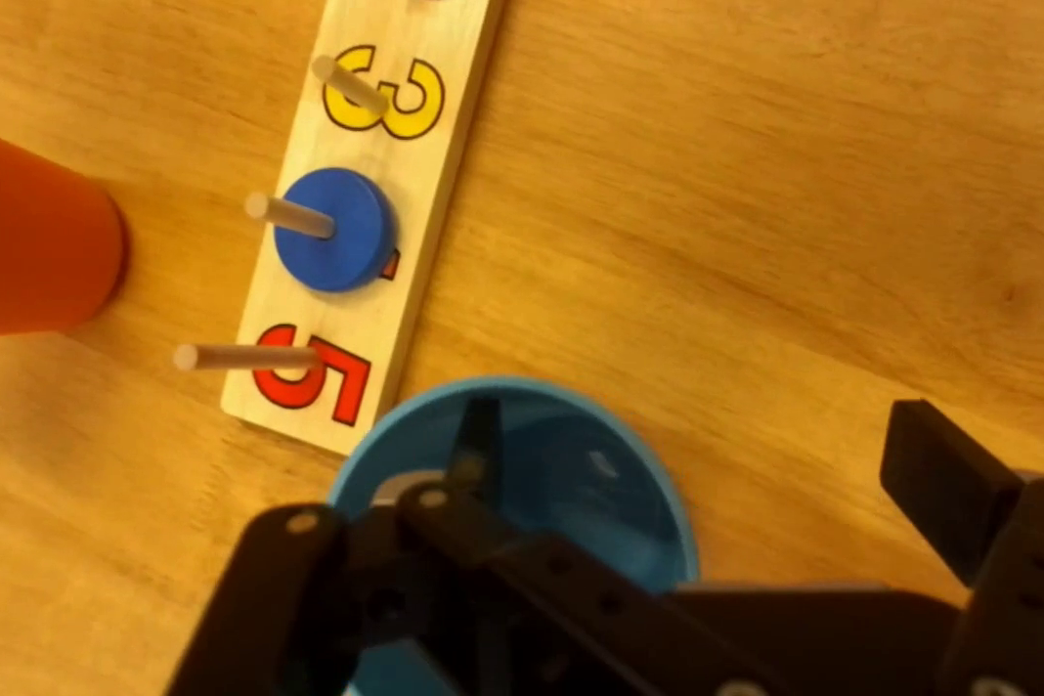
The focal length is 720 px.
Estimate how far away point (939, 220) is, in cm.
19.9
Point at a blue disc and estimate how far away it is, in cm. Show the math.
Position in the image: (335, 264)
Edge pixels: (334, 168), (334, 291)
Apparent size = 291 - 168 = 123 px
True size ≈ 3.8 cm
Depth = focal length × true size / apparent size = 720 × 3.8 / 123 = 22.2 cm
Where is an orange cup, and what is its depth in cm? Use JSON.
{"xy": [31, 218], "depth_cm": 22.0}
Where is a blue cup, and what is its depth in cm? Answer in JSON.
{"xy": [587, 484], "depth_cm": 21.6}
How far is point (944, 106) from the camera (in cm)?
19.9
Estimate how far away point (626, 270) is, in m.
0.218
